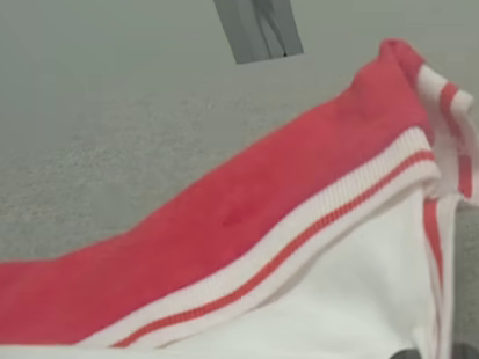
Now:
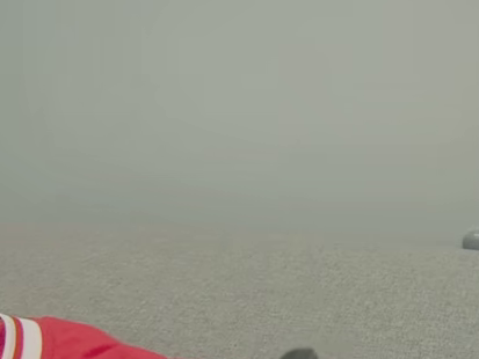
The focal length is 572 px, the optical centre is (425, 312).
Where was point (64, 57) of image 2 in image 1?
out of view
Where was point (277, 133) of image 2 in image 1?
out of view
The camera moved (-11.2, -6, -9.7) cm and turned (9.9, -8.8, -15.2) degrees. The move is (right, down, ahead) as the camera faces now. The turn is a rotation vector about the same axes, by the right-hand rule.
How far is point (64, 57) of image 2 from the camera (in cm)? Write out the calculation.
Match in image 1: out of view, so can't triangulate
Depth ≈ 71.8 cm
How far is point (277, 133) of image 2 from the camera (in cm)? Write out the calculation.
Match in image 1: out of view, so can't triangulate
Depth ≈ 72.6 cm
